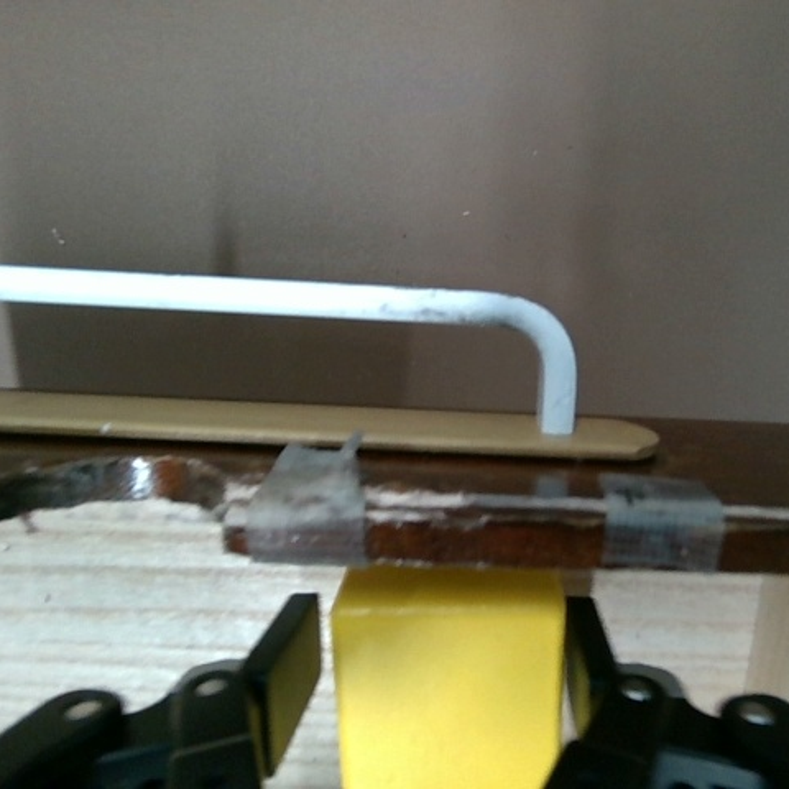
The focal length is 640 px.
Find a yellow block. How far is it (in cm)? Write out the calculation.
Location: (446, 653)
Opposite edges: (336, 678), (561, 678)
Span in the image = 561 - 336 = 225 px
Real span ≈ 4.5 cm
Depth = focal length * real span / span in the image = 640 * 4.5 / 225 = 12.8 cm
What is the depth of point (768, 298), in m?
0.288
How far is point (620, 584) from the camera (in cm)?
18.8
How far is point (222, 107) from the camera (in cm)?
26.2
